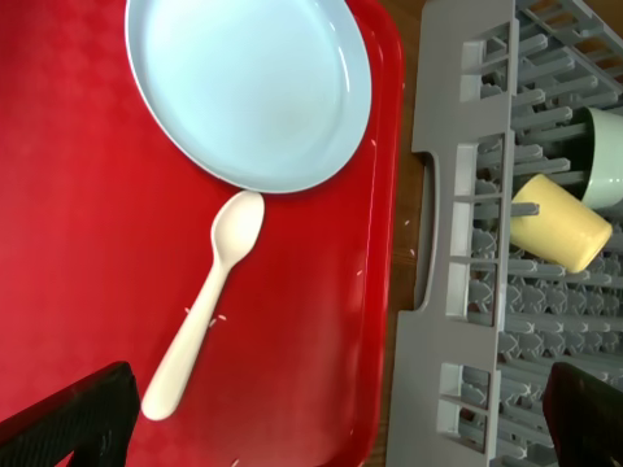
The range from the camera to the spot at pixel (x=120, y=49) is twenty-seven centimetres.
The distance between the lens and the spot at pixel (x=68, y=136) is twenty-five centimetres.
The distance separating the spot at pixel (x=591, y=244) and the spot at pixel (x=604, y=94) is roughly twenty-two centimetres.
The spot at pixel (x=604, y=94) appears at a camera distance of forty-six centimetres.
